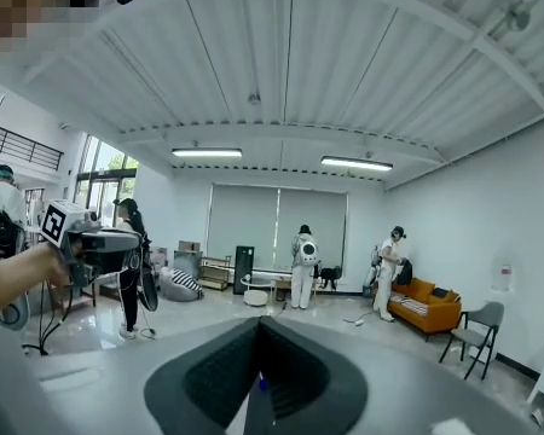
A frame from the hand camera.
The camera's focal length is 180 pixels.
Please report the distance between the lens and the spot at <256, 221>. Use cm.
Approx. 478.7 cm.
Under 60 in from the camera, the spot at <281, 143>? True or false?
False.
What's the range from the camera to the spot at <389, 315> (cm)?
Approx. 283.5 cm.
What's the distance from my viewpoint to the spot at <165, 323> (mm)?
Approx. 2120 mm.
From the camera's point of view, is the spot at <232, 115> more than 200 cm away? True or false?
True.
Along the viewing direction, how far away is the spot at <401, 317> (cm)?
Approx. 266.0 cm.
